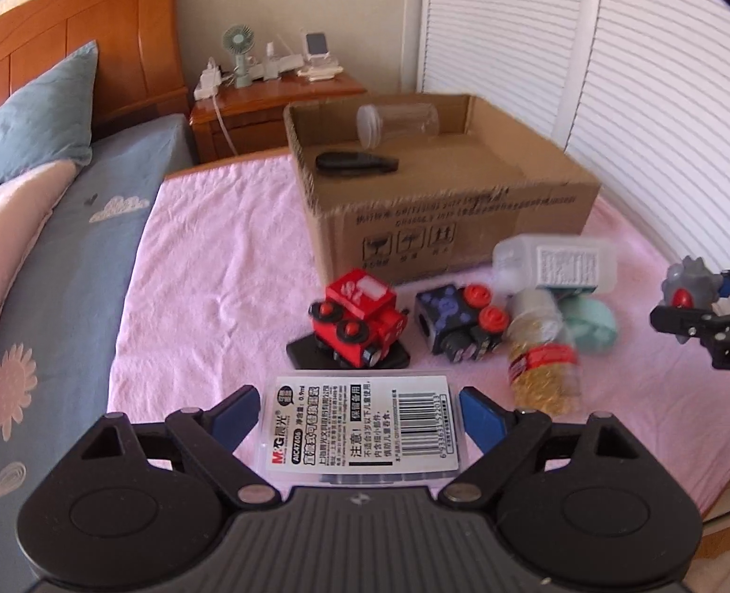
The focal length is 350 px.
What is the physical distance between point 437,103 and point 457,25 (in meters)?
0.77

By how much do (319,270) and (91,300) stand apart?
1.159ft

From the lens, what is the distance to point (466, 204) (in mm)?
226

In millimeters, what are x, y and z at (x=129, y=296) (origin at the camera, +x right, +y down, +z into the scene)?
(-206, -2, 259)

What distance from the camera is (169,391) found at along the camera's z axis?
205 millimetres

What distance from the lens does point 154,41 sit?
662 mm

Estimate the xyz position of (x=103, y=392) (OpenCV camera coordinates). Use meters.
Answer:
(-0.274, 0.098, 0.283)

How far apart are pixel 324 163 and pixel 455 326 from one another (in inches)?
8.89

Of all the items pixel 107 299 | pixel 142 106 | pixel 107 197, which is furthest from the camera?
pixel 142 106

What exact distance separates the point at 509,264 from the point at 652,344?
16.1 centimetres

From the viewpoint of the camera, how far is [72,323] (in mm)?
336

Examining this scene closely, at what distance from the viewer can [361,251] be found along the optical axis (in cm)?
23.2

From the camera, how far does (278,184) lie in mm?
366

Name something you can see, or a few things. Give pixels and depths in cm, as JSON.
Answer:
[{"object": "black slab", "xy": [307, 354], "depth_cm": 21.9}, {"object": "labelled plastic case", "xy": [364, 429], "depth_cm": 12.5}]

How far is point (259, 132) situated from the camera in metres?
0.82

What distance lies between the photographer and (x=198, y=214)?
13.09 inches

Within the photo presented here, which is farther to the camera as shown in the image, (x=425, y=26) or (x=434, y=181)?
(x=425, y=26)
